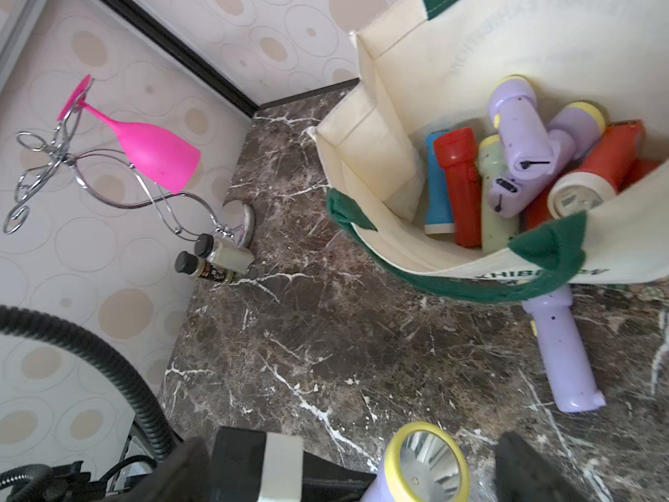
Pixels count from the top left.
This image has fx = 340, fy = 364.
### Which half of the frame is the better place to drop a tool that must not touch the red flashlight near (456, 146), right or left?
left

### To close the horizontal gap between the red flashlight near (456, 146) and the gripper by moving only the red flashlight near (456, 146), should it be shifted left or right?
left

